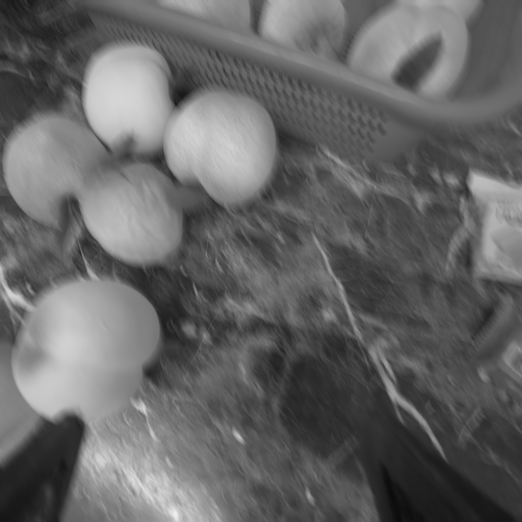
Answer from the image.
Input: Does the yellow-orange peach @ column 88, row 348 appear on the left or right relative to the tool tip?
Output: left
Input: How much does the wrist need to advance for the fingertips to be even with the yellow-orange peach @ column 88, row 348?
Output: 5.5 cm
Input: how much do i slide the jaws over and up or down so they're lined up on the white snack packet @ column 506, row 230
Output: right: 21.4 cm and up: 0.6 cm
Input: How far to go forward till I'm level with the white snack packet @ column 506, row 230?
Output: 14.8 cm
